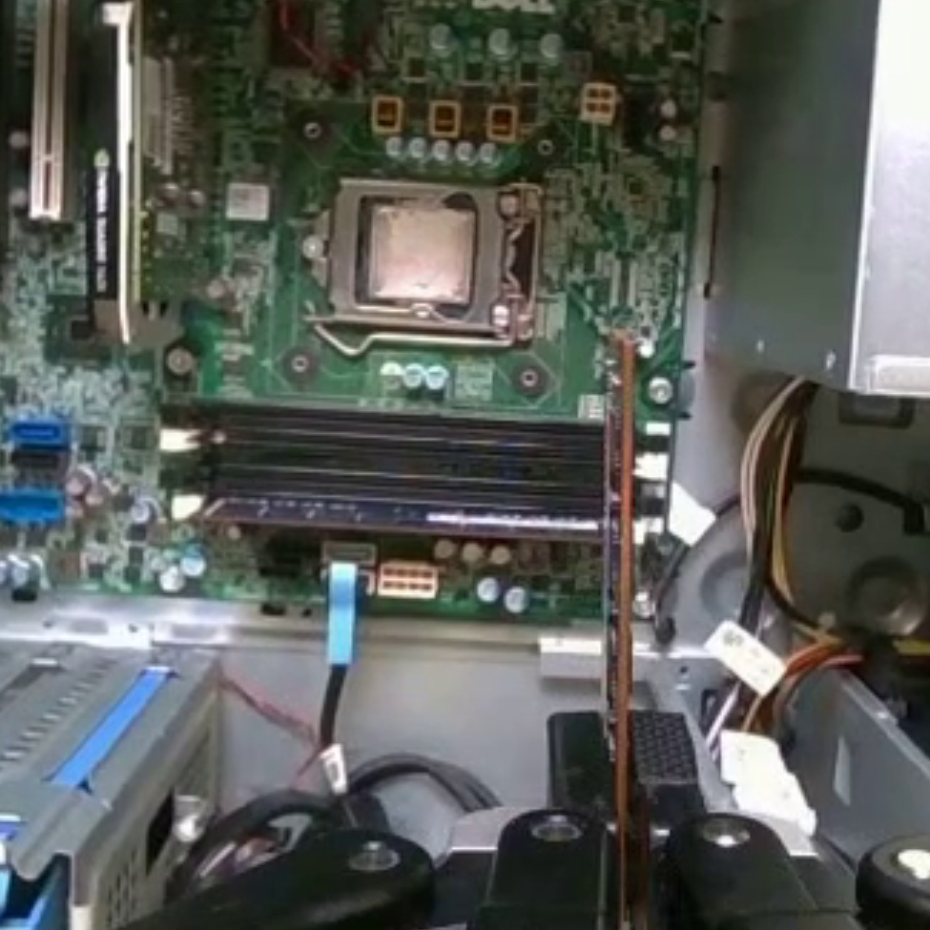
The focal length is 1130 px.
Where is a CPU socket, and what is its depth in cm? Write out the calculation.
Position in the image: (410, 253)
Endpoints: (313, 266), (536, 266)
Size in the image = 536 - 313 = 223 px
True size ≈ 7.2 cm
Depth = focal length · true size / size in the image = 1130 · 7.2 / 223 = 36.5 cm
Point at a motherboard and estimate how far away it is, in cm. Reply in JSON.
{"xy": [250, 359], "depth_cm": 36.9}
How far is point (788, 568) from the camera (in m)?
0.39
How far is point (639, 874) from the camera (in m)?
0.13
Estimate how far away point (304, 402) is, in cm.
37.1
